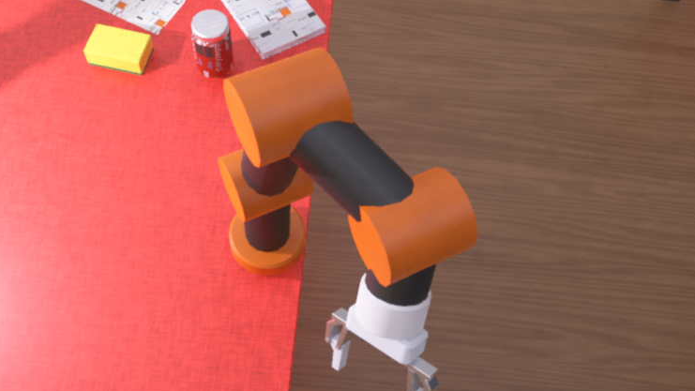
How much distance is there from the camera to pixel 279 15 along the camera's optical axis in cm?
123.0

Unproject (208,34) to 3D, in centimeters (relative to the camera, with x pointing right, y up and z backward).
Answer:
(-21.3, 24.8, -108.5)

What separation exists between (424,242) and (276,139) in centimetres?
15.8

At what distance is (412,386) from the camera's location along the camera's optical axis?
71.7 centimetres

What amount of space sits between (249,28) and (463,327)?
91.7 centimetres

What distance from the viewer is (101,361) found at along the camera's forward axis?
0.951 meters

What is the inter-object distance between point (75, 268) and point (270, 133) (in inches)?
21.20

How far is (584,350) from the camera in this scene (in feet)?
5.680

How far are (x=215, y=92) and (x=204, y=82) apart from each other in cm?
2.7

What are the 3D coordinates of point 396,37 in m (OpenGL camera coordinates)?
(0.147, 0.477, -2.132)

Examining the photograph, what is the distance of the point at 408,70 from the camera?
6.815 ft

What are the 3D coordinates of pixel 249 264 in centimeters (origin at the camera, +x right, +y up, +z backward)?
(-13.7, -9.7, -99.8)

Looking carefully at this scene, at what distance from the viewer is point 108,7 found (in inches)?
48.31

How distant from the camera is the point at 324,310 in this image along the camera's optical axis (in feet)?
5.648

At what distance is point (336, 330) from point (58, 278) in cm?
45.4

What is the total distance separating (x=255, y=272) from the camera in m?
1.016

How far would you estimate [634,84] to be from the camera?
212.3 centimetres
